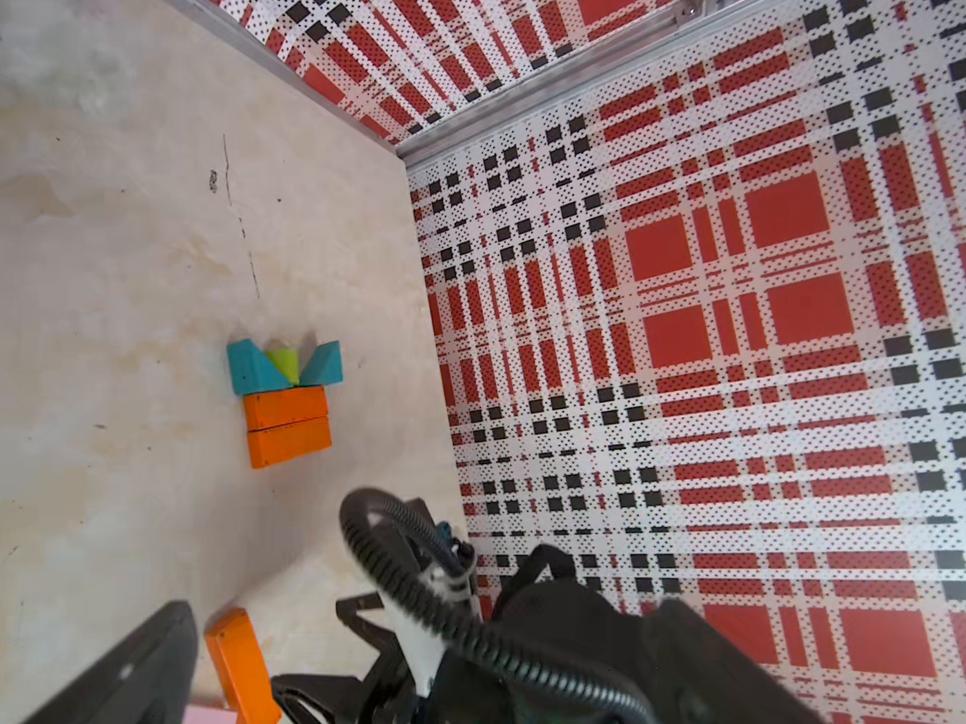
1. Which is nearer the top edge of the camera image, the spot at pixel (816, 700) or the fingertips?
The fingertips are nearer the top of the camera image than the spot at pixel (816, 700).
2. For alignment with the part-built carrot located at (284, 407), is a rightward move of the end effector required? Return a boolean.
False
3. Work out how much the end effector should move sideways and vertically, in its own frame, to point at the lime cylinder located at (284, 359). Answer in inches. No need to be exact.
The alignment correction needed for the lime cylinder located at (284, 359) in the gripper's frame is 5 inches left and 4 inches down.
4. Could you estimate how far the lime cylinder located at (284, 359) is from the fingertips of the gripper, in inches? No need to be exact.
Around 14 inches to the lime cylinder located at (284, 359).
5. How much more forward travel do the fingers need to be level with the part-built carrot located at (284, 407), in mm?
About 289 millimetres.
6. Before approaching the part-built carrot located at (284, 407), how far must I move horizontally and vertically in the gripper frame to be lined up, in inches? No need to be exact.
To center the part-built carrot located at (284, 407) on the tool axis, the gripper moves 5 inches left and 5 inches down.
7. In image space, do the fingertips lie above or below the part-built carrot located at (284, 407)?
The fingertips appear below the part-built carrot located at (284, 407) in the shot.
